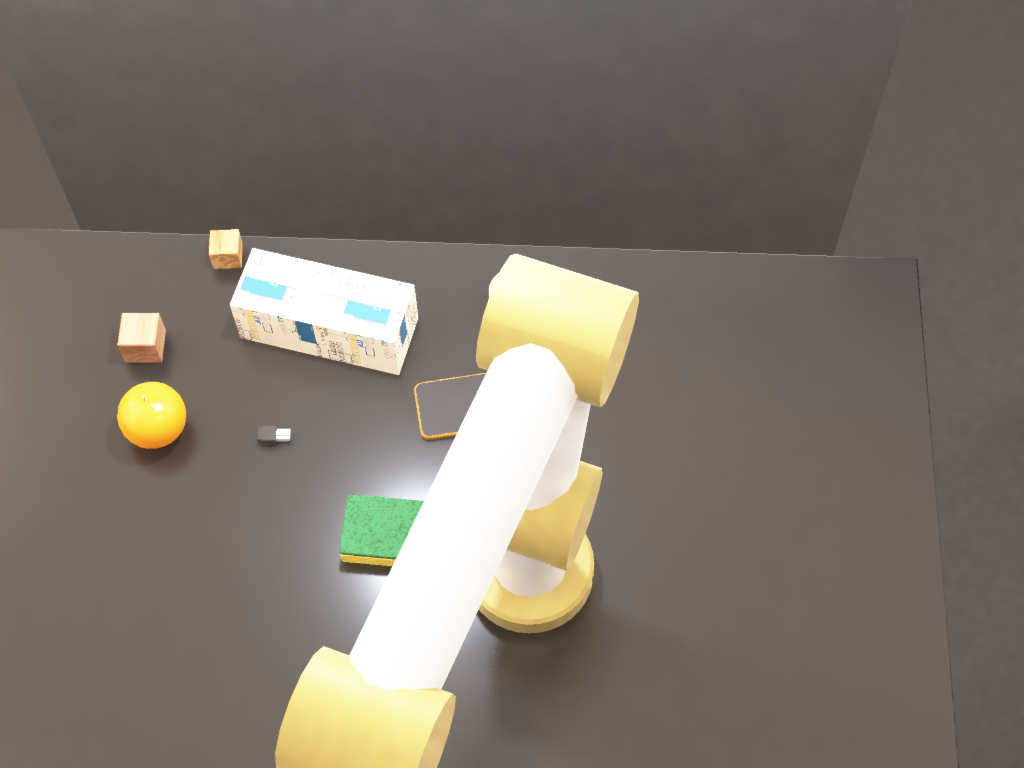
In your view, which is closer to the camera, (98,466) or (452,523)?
(452,523)

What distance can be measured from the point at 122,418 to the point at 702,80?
0.915 meters

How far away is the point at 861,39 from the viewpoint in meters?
2.093

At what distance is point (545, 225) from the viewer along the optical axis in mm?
2510

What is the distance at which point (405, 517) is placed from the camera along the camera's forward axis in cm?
172.0

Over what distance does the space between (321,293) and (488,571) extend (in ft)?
1.895

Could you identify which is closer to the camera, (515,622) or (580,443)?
(580,443)

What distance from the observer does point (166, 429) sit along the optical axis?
1.746 meters

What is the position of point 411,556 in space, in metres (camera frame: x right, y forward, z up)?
(-0.080, 1.298, -0.137)

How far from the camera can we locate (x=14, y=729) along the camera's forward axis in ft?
5.396

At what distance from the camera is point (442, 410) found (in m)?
1.799

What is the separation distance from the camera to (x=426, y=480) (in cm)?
176.9

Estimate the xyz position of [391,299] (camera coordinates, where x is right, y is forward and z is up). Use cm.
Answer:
(-13.2, 178.8, 9.3)

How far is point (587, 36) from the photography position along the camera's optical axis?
2.112 metres

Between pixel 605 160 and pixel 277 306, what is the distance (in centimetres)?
72.9

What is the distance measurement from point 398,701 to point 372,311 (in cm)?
62.4

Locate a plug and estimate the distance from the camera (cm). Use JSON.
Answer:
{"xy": [272, 435], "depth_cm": 178.2}

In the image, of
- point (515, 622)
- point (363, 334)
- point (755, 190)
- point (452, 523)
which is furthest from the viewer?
point (755, 190)
